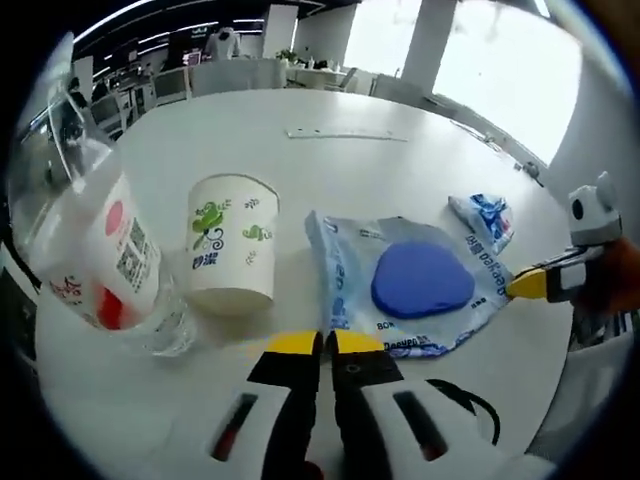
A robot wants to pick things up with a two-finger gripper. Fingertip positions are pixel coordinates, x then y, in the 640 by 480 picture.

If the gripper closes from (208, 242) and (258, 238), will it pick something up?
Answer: No

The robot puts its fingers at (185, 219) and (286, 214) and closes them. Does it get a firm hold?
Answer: Yes

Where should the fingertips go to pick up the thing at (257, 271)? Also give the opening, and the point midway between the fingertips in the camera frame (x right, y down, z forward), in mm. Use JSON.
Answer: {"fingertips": [[178, 252], [293, 240]], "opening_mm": 82, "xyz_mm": [-61, 6, 129]}

